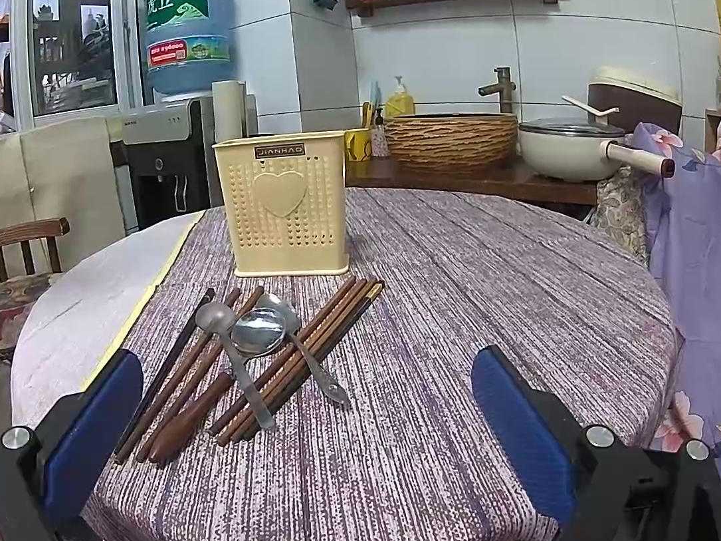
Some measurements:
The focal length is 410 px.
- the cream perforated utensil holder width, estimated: 130 mm
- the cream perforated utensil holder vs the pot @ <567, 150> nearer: The cream perforated utensil holder
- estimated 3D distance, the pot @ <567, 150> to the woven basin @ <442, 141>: 308 mm
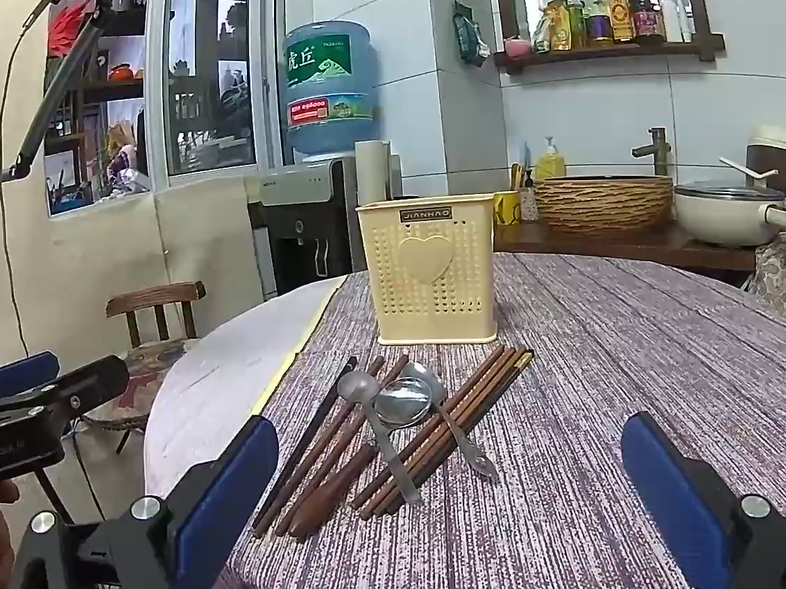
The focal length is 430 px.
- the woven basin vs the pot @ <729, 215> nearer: The pot
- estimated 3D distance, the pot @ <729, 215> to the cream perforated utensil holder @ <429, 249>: 683 mm
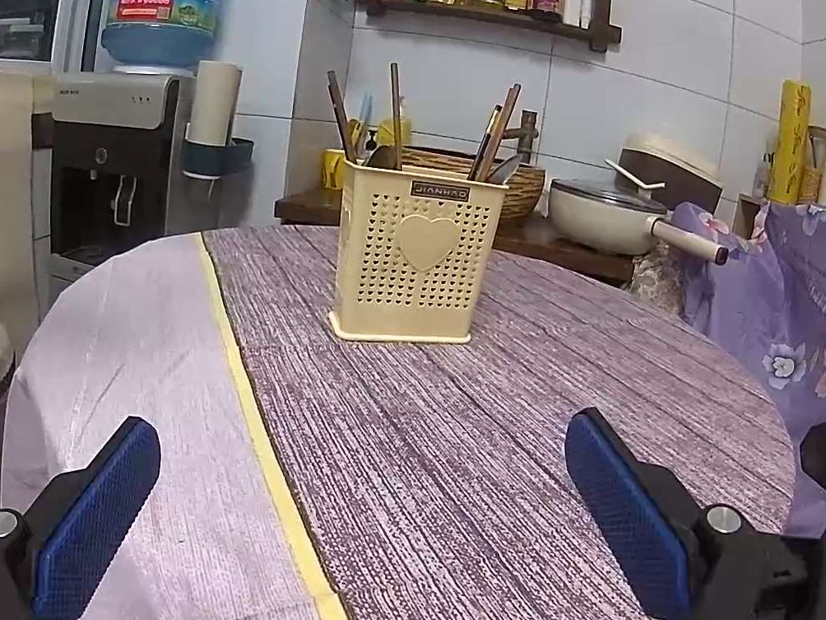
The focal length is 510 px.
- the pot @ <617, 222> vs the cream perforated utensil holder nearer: The cream perforated utensil holder
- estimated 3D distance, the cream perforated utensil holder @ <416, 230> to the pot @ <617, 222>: 699 mm
